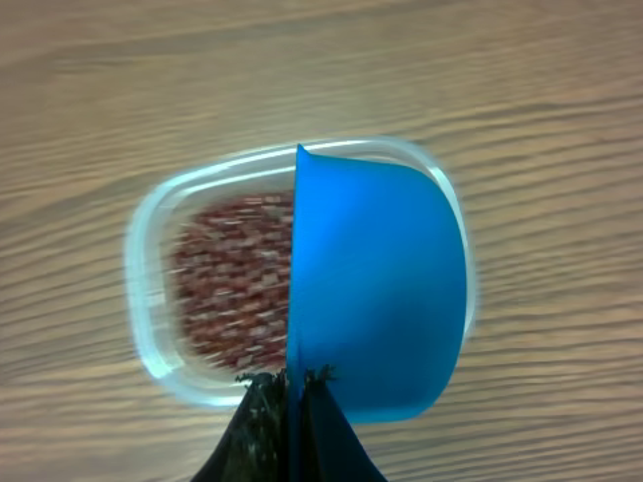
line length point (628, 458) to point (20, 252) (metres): 0.391
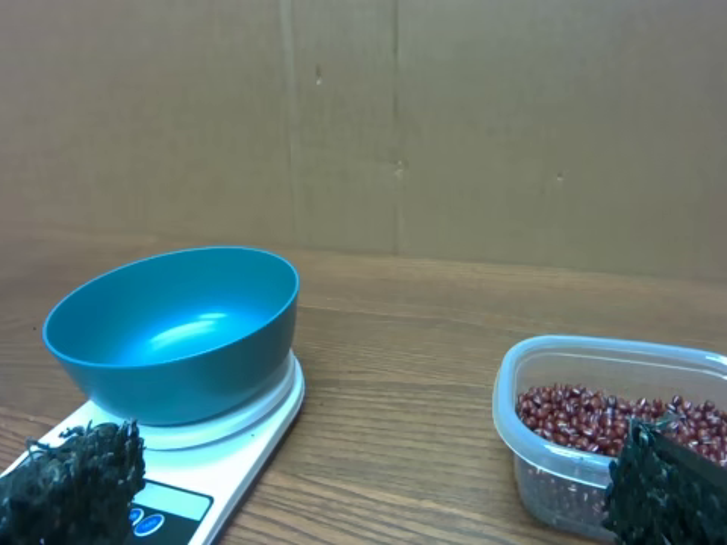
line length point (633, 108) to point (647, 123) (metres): 0.022
